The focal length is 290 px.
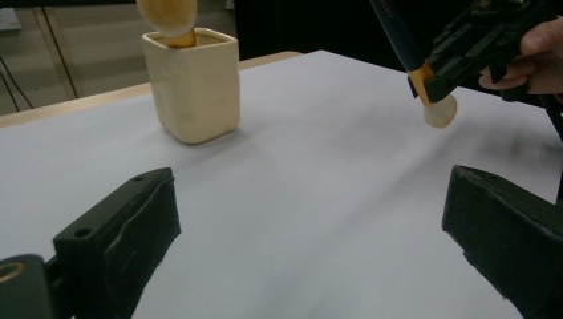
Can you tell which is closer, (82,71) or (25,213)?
(25,213)

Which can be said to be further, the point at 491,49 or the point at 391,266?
the point at 491,49

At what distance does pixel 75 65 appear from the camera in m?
1.28

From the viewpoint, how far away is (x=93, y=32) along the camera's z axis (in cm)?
127.3

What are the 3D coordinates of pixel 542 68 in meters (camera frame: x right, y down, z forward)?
(0.255, -0.089, 0.280)

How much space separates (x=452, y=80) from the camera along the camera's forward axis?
0.25 metres

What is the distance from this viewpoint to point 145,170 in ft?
0.95

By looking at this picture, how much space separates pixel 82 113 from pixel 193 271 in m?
0.31

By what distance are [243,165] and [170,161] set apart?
7.7 centimetres

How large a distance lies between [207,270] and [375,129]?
282mm

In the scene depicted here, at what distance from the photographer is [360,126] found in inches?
15.41

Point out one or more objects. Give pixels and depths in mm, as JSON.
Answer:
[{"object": "cream cup", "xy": [191, 85], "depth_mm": 286}]

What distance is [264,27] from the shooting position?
4.751ft

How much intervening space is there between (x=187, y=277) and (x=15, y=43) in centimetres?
140.6

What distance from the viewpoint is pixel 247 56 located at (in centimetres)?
150.6

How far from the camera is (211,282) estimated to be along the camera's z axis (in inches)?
7.63

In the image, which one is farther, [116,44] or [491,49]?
[116,44]

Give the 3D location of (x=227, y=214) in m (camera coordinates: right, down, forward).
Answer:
(-0.046, 0.047, 0.246)
